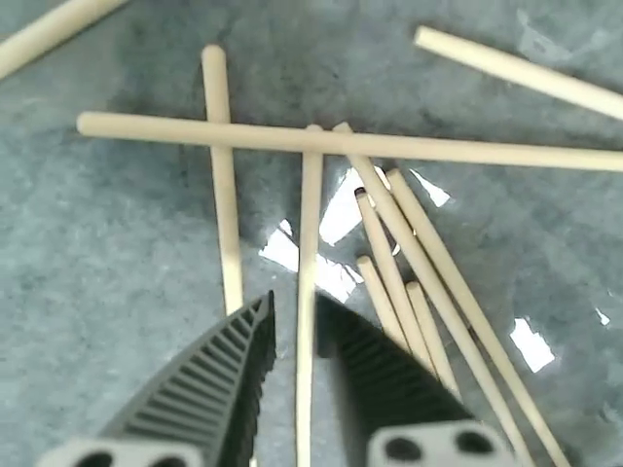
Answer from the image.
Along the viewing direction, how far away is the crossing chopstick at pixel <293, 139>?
0.120 meters
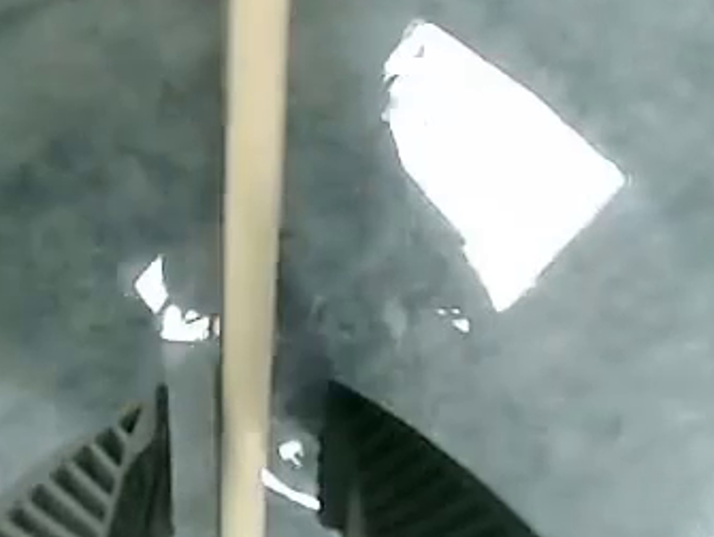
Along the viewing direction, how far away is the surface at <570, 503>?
0.137 meters
